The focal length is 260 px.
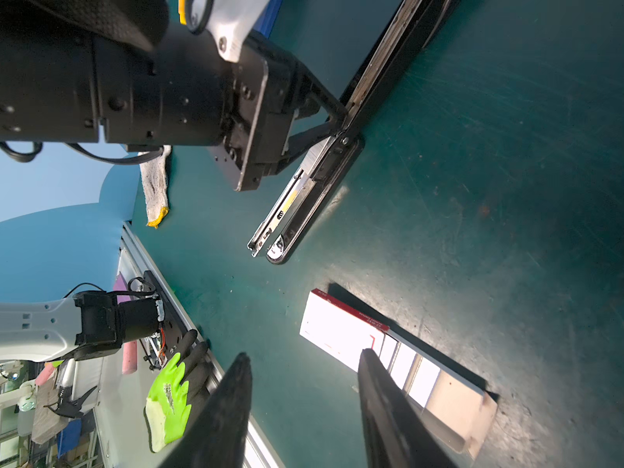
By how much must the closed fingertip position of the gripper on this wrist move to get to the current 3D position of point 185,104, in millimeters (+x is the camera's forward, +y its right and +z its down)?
(19, -54, -101)

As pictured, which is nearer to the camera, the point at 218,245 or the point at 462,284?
the point at 462,284

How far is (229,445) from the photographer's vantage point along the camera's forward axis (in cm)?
7.5

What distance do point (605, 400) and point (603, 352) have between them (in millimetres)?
22

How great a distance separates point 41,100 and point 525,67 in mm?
240

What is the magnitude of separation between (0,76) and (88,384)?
0.924 metres

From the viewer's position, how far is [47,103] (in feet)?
0.295

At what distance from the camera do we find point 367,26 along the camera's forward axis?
21.9cm

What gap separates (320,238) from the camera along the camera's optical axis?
0.829ft

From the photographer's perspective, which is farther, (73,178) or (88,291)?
(73,178)

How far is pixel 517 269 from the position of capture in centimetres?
16.1

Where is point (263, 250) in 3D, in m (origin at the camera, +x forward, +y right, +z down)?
(0.266, -0.050, 0.015)

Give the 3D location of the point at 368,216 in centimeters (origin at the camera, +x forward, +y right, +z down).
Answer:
(22.1, 4.6, -1.5)

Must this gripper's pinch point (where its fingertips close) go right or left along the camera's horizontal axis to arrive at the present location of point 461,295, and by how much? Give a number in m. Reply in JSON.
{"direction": "right", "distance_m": 0.103}

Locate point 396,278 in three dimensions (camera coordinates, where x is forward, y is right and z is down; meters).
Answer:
(0.206, 0.064, 0.031)

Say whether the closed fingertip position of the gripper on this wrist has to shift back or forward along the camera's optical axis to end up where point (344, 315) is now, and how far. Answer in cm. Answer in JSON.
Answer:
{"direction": "forward", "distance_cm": 11.9}

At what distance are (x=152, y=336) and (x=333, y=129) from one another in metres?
0.471

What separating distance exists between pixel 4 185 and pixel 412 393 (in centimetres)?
76.4

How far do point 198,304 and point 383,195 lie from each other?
32.5 centimetres

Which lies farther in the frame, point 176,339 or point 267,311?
point 176,339

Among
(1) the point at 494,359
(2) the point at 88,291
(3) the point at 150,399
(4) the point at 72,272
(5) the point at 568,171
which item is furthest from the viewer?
(4) the point at 72,272

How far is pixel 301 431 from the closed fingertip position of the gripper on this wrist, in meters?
0.217

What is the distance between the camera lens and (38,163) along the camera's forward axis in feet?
1.653

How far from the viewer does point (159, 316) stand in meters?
0.458

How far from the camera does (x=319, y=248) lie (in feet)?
0.832

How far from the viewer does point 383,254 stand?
212 millimetres

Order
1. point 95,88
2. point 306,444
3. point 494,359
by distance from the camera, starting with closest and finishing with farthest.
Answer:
point 95,88, point 494,359, point 306,444
